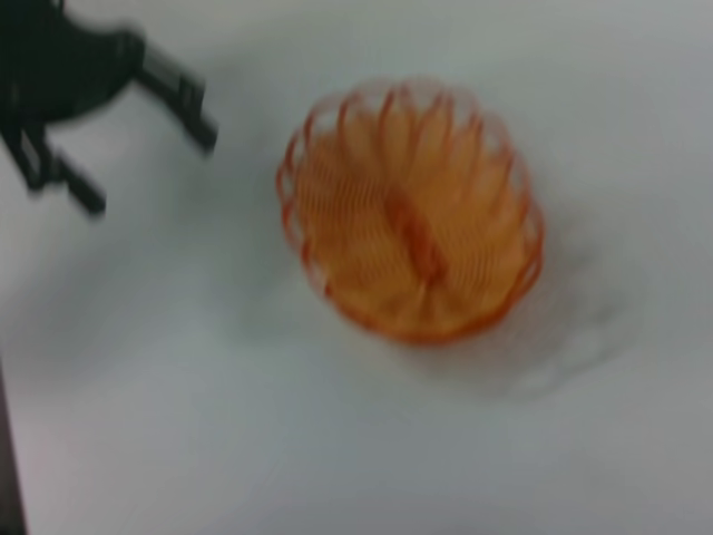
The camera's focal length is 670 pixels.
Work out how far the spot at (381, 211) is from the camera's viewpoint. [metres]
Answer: 0.388 metres
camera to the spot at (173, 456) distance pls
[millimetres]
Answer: 346 millimetres
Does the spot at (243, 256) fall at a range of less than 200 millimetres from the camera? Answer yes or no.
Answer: No
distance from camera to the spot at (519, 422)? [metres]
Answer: 0.318 metres
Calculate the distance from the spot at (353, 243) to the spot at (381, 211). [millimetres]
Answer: 26 millimetres
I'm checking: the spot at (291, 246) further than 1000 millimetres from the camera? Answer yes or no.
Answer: No
